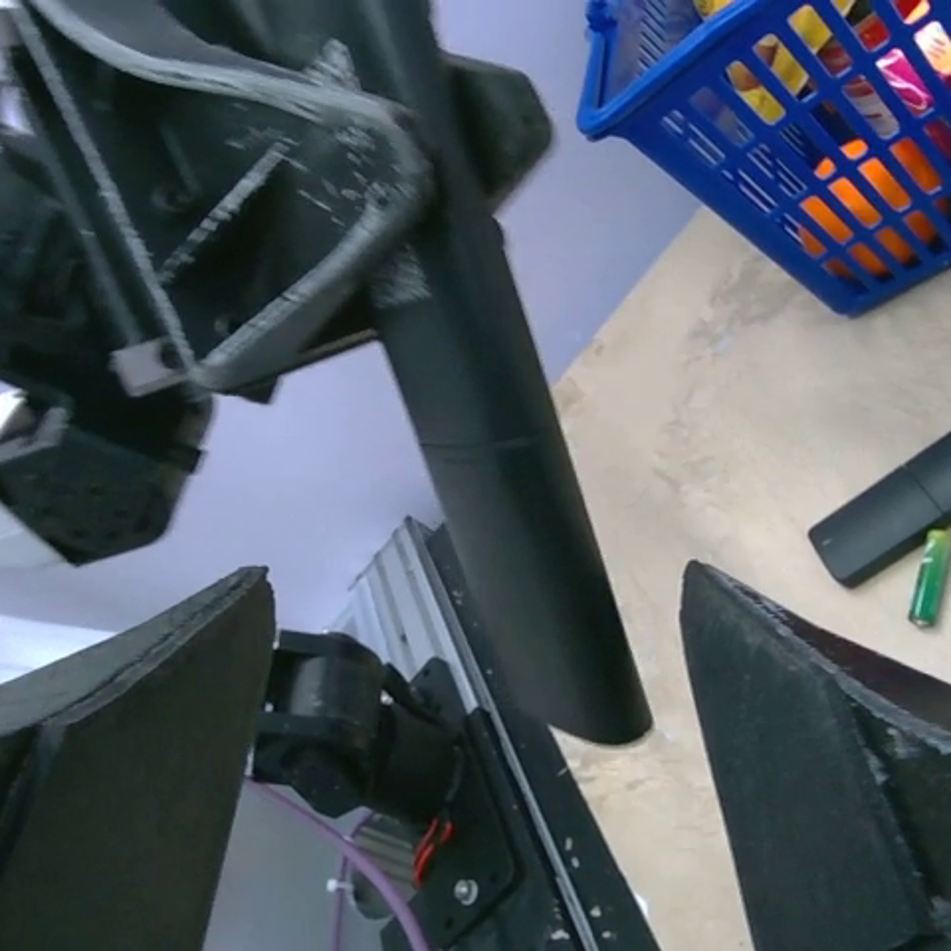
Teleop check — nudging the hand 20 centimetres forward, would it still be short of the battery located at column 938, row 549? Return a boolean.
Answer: False
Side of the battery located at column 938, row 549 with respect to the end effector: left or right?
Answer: Right.
